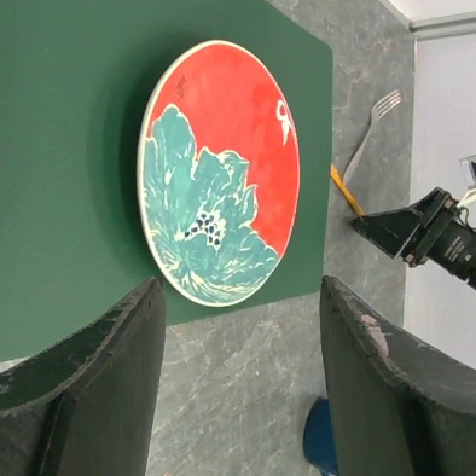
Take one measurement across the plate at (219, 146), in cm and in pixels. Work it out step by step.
Actual span ≈ 21.3 cm
Edges: (218, 40), (218, 306)
Apparent span = 306 - 40 = 266 px
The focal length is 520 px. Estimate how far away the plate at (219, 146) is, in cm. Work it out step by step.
Depth = focal length · actual span / apparent span = 520 · 21.3 / 266 = 41.6 cm
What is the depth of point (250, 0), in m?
0.491
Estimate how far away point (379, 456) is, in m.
0.081
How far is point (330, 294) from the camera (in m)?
0.126
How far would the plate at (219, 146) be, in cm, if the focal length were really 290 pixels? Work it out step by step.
Depth = focal length · actual span / apparent span = 290 · 21.3 / 266 = 23.2 cm
